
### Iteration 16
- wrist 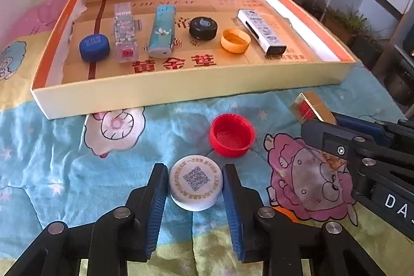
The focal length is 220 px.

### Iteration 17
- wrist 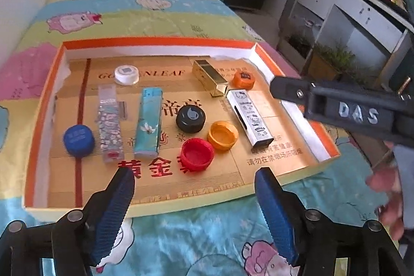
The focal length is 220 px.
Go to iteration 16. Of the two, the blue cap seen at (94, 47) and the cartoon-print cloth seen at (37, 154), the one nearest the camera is the cartoon-print cloth.
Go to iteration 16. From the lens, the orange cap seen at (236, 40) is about 8.9 in away.
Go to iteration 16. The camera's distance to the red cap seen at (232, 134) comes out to 6.1 in.
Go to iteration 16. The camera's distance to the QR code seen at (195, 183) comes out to 4.5 in.
